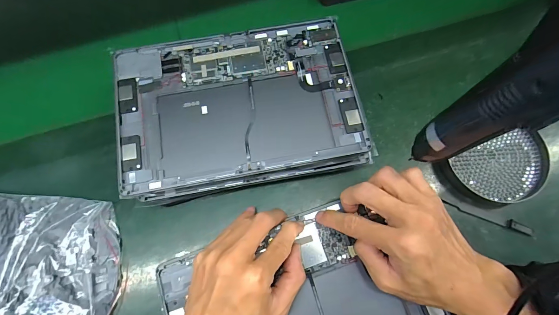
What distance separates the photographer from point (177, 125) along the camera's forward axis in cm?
30.6

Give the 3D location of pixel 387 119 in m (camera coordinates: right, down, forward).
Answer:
(0.135, -0.048, 0.360)

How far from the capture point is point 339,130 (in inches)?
11.96

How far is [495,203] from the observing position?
0.323m

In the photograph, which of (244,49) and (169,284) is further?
(244,49)

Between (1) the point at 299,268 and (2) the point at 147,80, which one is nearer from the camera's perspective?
(1) the point at 299,268

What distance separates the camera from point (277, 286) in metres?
0.260

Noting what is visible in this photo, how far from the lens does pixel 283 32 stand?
1.107 feet

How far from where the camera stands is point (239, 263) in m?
0.224

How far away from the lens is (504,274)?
0.252 metres

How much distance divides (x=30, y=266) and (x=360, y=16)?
518 millimetres

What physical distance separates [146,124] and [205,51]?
106 millimetres

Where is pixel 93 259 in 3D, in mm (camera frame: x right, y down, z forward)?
(-203, 111, 314)

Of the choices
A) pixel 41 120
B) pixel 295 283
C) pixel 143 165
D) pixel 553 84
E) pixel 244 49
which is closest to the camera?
pixel 553 84

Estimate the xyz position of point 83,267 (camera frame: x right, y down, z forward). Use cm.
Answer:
(-21.0, 11.7, 30.7)

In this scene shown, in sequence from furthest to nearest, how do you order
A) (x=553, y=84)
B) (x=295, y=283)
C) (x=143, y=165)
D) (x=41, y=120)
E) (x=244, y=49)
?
(x=41, y=120)
(x=244, y=49)
(x=143, y=165)
(x=295, y=283)
(x=553, y=84)

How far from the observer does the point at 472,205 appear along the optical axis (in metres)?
0.328

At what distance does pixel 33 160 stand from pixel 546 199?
23.46 inches

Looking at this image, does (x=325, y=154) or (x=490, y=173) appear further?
(x=490, y=173)

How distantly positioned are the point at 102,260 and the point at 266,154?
0.216 m

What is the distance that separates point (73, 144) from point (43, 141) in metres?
0.035

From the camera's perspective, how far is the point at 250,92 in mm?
315

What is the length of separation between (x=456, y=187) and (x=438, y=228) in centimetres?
11.9
